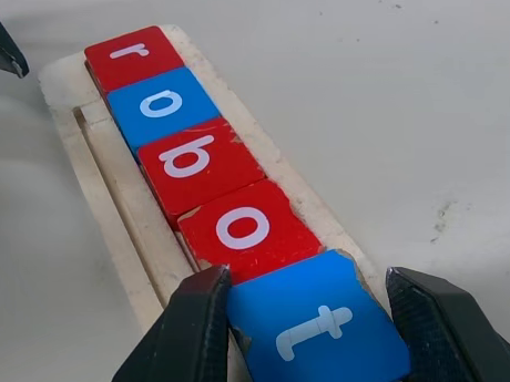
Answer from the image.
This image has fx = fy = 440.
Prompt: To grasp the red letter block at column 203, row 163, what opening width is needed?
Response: I'd put it at 30 mm.

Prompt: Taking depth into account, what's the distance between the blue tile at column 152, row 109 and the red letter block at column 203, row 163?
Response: I get 33 mm.

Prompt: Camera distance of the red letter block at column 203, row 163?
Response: The depth is 131 mm.

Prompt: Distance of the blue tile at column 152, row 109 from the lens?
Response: It's about 147 mm away.

